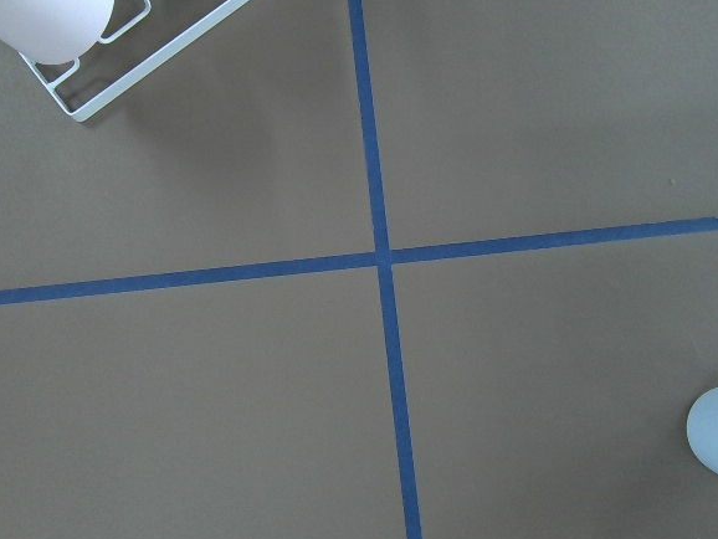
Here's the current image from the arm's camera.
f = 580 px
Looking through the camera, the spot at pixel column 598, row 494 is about 38.3 cm away.
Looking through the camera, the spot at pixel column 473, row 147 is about 40.8 cm away.
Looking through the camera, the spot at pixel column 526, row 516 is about 38.1 cm away.
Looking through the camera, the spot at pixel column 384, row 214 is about 40.3 cm away.
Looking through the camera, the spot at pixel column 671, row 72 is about 41.4 cm away.
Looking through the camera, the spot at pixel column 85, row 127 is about 41.0 cm away.
